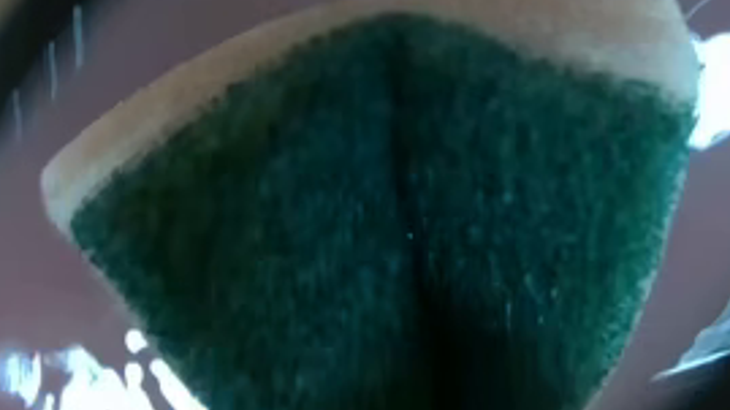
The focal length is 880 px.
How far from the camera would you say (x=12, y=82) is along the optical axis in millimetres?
226

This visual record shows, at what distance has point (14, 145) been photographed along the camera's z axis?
23.0 cm

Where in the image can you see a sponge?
[405,278]

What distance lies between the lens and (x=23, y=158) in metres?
0.230

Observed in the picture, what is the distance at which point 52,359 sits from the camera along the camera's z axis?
9.61 inches

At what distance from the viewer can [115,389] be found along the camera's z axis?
0.802 feet

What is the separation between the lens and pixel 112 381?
0.244 m
